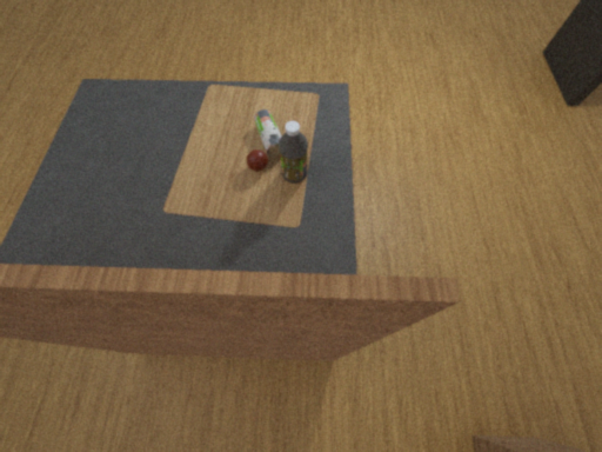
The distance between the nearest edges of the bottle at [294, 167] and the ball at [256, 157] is 1.5 inches.
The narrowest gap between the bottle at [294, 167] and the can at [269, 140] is 1.2 inches.
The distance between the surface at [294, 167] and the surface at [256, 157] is 4.2 inches.
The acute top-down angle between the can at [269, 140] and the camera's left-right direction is 70°.
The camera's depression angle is 64°.
